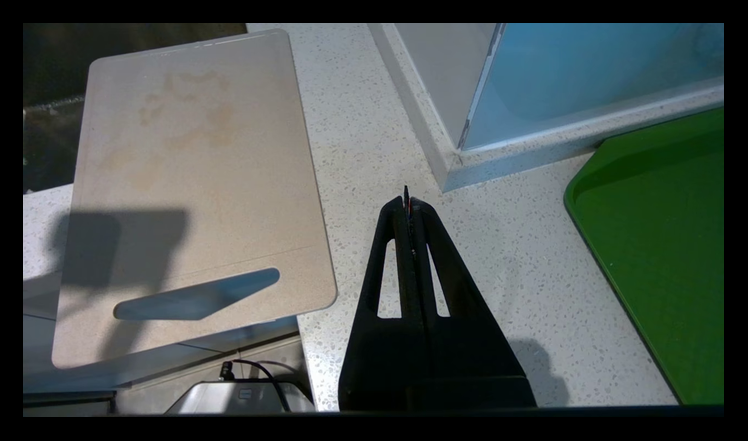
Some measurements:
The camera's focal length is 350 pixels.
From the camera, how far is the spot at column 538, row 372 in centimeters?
28.9
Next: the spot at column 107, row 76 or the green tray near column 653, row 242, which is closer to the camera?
green tray near column 653, row 242
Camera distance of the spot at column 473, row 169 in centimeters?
34.4
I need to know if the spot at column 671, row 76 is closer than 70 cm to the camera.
yep
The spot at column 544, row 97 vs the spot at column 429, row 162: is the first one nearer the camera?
yep
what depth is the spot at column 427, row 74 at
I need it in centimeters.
35.6
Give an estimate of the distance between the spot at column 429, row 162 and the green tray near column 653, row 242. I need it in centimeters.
23.3
